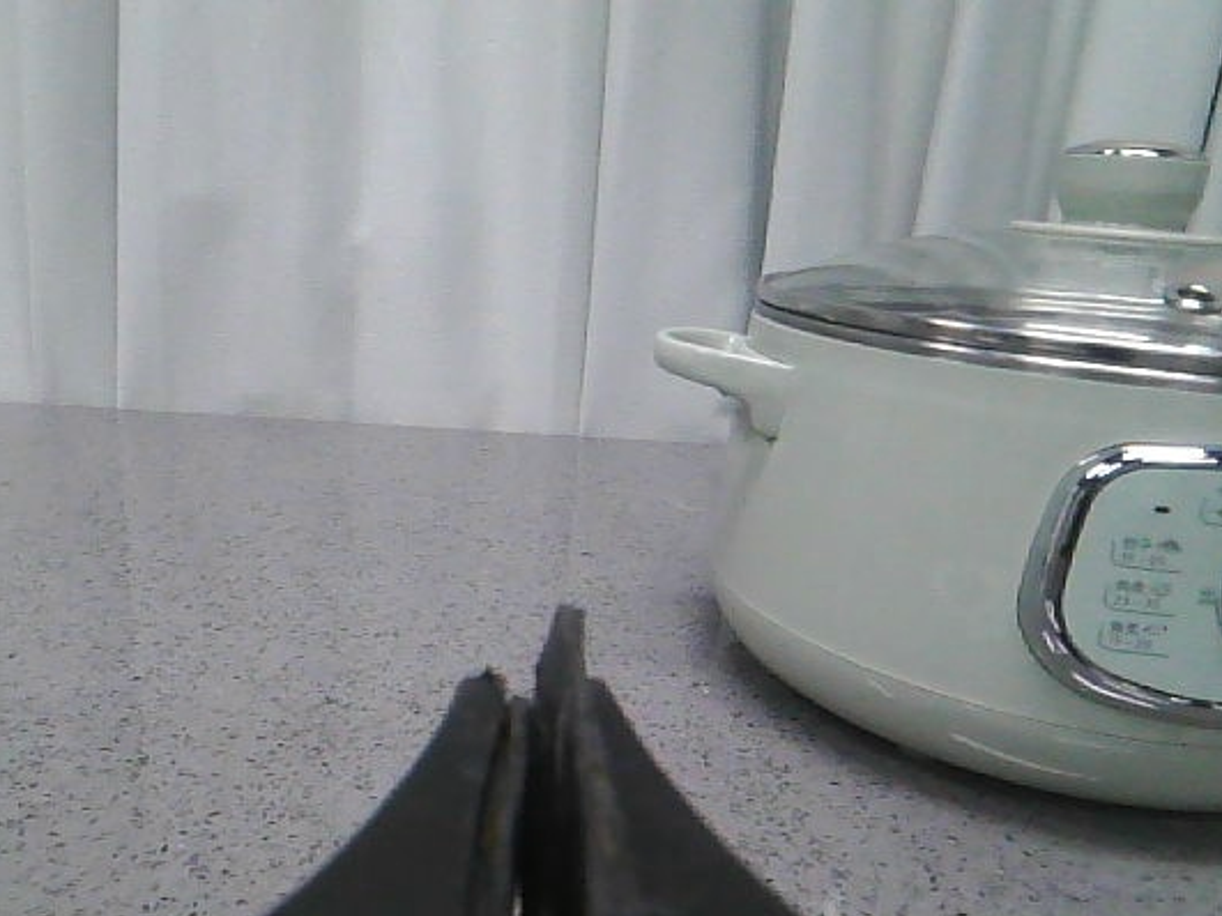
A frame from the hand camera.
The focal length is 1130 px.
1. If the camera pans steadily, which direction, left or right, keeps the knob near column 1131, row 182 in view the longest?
right
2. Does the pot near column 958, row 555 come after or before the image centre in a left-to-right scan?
after
